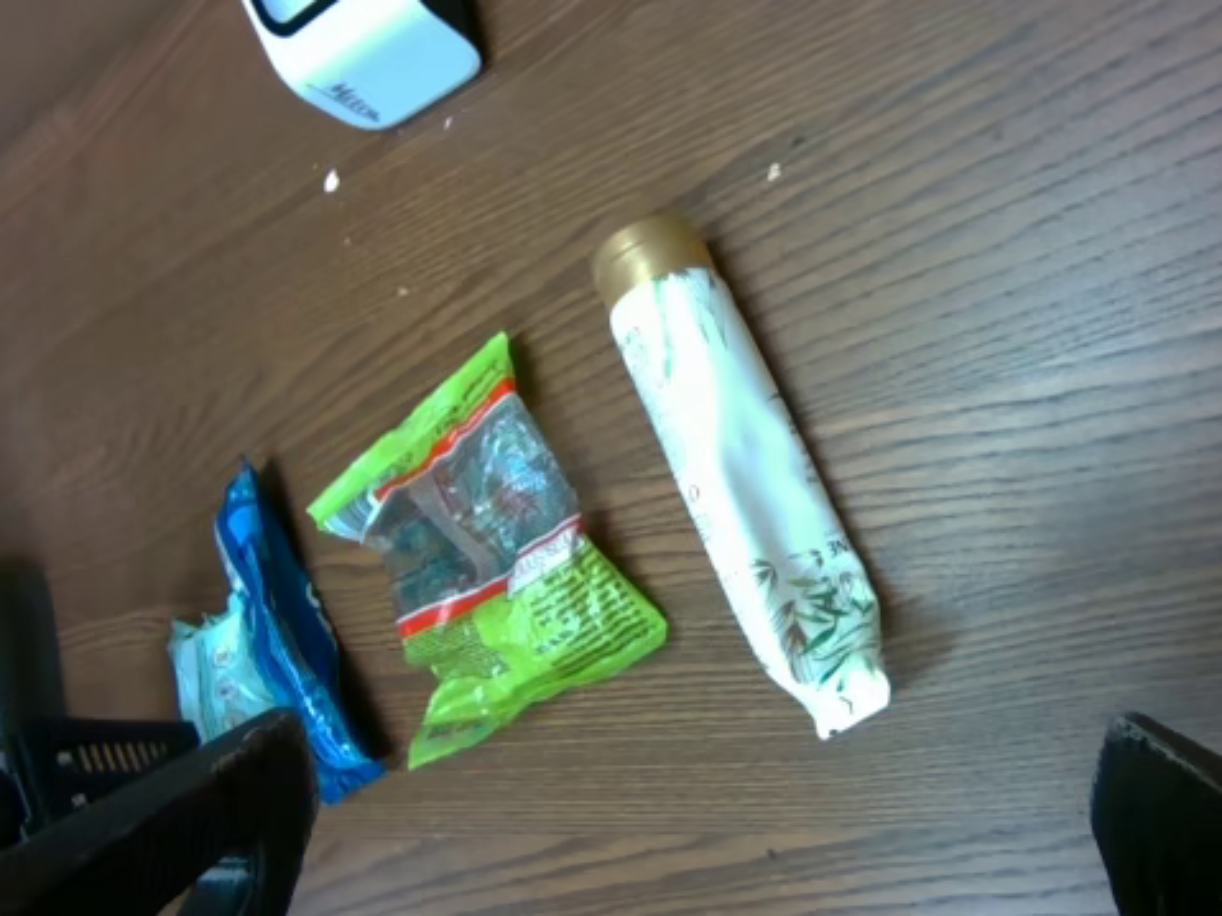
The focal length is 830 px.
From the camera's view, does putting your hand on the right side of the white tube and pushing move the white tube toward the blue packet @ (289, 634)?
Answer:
Yes.
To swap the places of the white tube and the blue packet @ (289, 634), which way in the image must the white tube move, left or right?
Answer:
Left.
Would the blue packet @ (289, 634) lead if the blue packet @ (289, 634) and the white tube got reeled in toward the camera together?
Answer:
No.
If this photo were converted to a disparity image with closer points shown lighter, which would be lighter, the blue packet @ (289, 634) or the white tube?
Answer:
The white tube.
